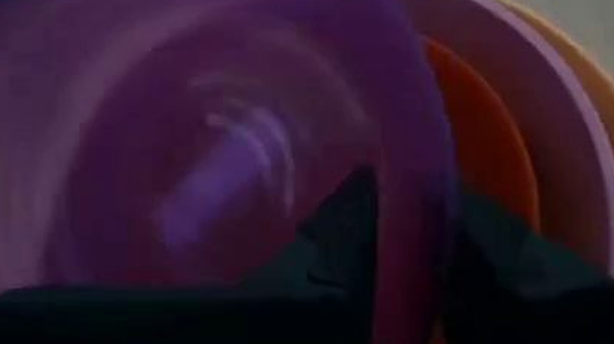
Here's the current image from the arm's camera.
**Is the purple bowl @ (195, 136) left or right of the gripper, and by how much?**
5.4 centimeters to the left, roughly.

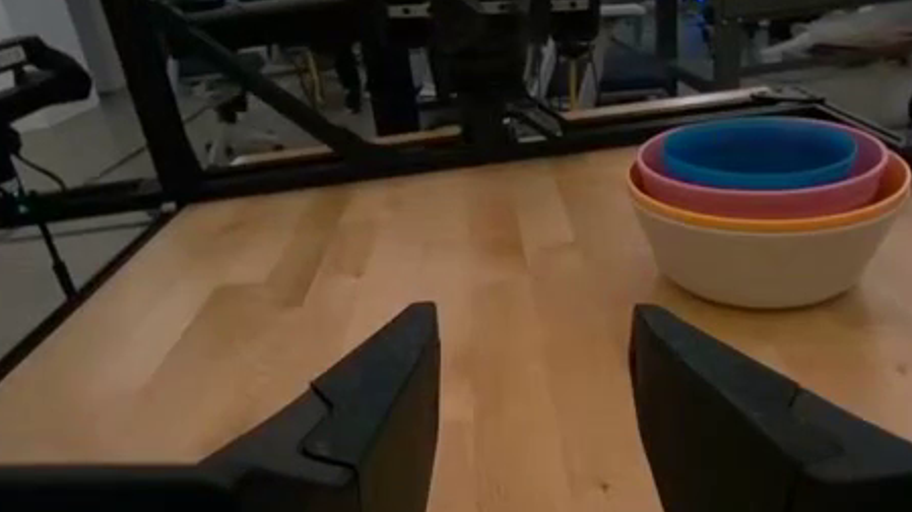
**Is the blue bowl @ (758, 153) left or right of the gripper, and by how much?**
21.3 centimeters to the right, roughly.

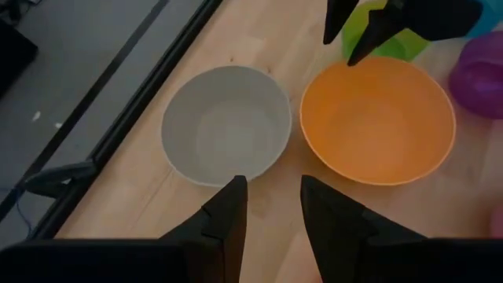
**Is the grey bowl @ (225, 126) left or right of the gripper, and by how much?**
5.2 centimeters to the left, roughly.

